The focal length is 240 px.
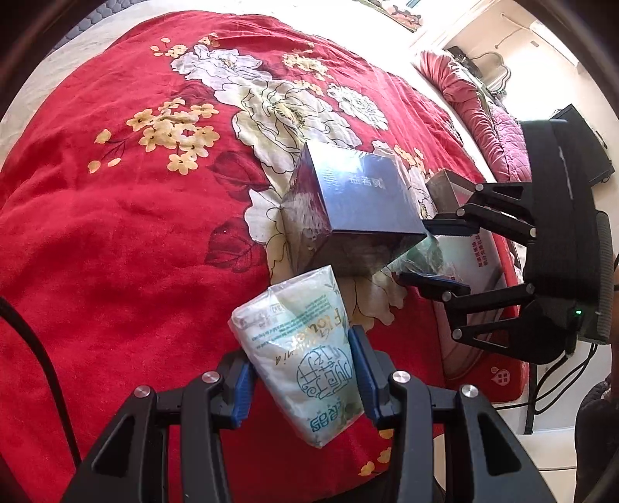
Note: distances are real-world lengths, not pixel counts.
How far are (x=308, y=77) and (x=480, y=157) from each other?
68.4cm

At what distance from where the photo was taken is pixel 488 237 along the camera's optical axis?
163mm

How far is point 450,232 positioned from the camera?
0.537 feet

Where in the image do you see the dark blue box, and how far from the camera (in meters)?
(360, 194), 0.134 meters

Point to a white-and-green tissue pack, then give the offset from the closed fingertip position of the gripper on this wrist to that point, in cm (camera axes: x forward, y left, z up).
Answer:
(298, 310), offset (-3.2, 0.3, 1.8)

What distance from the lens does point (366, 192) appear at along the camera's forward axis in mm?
137

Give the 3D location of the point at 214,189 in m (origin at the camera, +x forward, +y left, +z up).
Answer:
(0.160, 0.069, 0.060)

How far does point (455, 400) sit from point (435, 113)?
688 millimetres

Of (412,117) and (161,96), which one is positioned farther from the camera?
(412,117)

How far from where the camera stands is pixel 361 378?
86mm

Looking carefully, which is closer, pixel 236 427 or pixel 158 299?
pixel 236 427

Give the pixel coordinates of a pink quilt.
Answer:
(484, 112)

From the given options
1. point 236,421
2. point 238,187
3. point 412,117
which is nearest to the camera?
point 236,421

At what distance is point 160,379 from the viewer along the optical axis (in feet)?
0.351

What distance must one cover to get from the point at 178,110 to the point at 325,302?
0.217m

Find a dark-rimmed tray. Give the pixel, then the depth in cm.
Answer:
[449, 190], 26.2 cm

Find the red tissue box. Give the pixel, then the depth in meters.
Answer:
(472, 263), 0.177 meters

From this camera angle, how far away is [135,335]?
10.9 cm

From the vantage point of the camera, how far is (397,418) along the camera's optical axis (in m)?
0.063

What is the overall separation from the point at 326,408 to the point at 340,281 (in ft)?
0.362

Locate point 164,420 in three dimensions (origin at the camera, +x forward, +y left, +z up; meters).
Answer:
(0.060, 0.051, -0.053)

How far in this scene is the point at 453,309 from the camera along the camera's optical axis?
0.448 ft

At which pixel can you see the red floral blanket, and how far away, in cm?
(116, 232), 11.3 cm
